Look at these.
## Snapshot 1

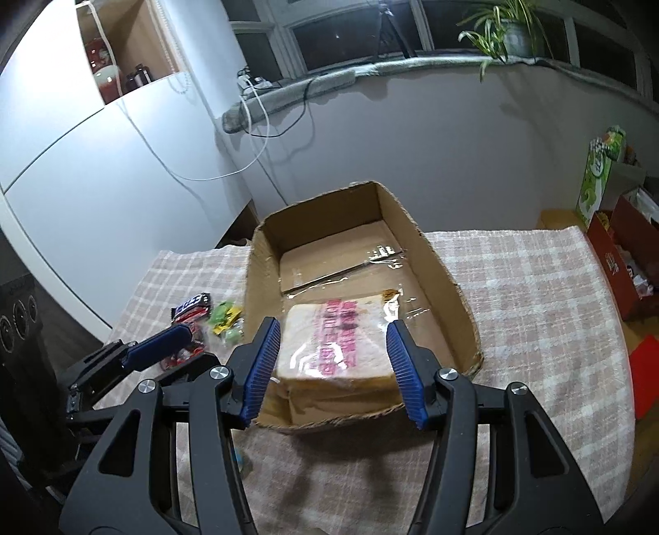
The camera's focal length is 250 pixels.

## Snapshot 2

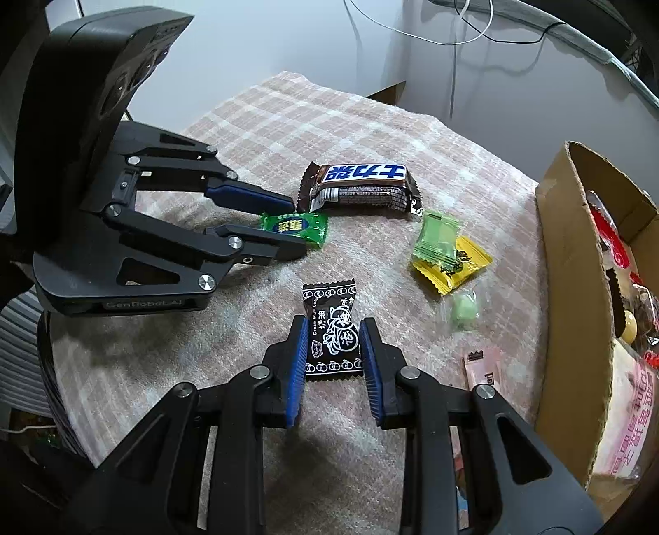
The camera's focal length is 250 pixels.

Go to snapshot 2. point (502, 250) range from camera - 14.0 centimetres
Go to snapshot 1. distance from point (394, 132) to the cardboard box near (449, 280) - 51.3 centimetres
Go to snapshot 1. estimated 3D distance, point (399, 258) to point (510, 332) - 15.1 centimetres
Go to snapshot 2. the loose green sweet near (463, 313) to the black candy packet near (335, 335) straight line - 6.5 centimetres
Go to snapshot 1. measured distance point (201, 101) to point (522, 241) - 84.9 centimetres
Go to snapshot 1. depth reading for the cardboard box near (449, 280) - 18.0 centimetres
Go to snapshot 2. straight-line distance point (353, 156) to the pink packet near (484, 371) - 17.3 centimetres
